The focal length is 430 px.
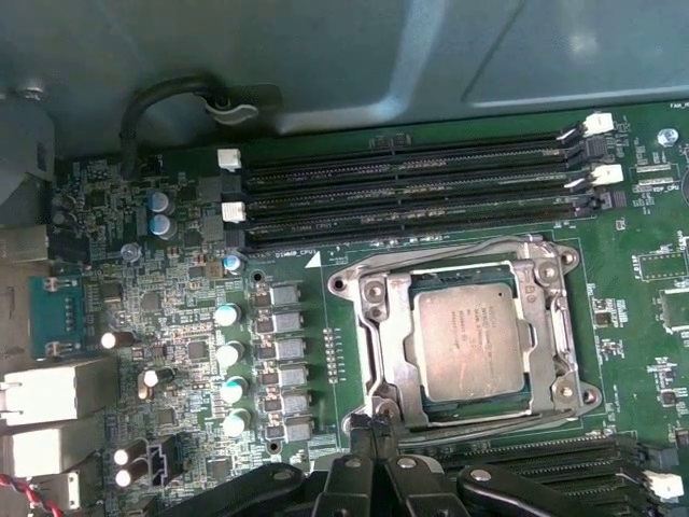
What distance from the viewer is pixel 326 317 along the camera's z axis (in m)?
0.170

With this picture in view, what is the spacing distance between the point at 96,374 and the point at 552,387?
0.170 metres

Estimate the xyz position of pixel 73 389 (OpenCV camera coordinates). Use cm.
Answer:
(-8.9, 4.1, 13.8)

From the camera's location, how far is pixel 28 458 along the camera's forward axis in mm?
136

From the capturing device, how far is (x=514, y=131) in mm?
179

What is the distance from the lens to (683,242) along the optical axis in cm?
17.7

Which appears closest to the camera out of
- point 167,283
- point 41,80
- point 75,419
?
point 41,80

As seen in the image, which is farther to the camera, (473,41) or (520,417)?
(520,417)

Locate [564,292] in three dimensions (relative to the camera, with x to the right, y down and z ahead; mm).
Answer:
(87, 11, 167)

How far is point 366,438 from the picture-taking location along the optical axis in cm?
13.3

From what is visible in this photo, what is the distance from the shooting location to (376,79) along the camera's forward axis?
0.150 meters

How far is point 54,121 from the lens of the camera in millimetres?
143

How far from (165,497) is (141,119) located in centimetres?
14.2

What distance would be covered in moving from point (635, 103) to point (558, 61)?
0.212 ft

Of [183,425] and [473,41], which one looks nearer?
[473,41]

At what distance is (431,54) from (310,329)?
10.7cm

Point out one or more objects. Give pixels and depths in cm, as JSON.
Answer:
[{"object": "cpu cover", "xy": [465, 275], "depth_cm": 17.0}, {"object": "capacitors", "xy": [227, 351], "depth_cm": 16.0}]

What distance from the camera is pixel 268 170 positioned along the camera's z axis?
173mm
